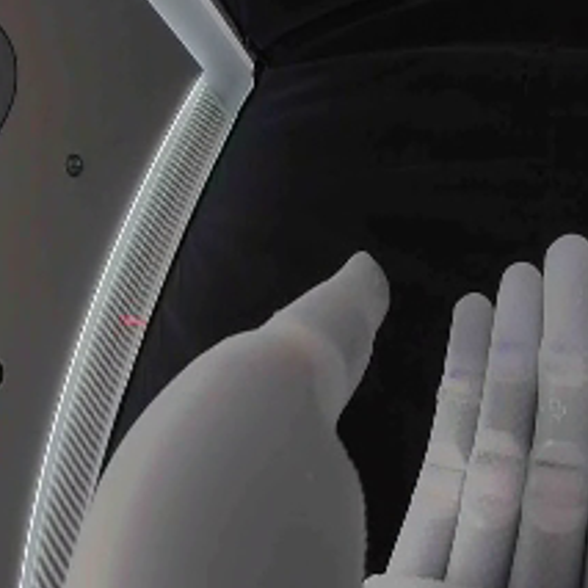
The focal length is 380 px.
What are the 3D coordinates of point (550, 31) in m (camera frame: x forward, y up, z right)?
(0.802, 0.624, 0.657)

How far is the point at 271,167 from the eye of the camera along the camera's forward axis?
4.307 feet

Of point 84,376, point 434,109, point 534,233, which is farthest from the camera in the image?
point 84,376

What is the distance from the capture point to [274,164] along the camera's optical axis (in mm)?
1310

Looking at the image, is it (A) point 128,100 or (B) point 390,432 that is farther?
(A) point 128,100

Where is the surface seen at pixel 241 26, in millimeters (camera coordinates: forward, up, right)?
(1620, 990, -268)

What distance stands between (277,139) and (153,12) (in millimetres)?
707

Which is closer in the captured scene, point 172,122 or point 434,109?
point 434,109

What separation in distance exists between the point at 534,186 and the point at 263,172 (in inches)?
35.51

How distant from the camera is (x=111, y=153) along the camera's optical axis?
1356mm

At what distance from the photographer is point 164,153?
58.38 inches

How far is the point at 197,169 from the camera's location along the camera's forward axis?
158.1 cm

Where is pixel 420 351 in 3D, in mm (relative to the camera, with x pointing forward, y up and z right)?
(690, -86, 245)

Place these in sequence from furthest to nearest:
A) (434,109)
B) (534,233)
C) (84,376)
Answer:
(84,376)
(434,109)
(534,233)

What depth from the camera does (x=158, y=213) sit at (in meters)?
1.48

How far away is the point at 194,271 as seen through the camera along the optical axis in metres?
1.36

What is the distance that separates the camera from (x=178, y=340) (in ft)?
4.14

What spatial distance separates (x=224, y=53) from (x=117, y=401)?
1.26 meters

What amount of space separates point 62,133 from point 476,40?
4.522ft

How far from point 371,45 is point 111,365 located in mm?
1339

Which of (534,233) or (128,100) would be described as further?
(128,100)

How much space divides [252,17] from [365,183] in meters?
1.02

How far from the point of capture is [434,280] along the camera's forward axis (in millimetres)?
737
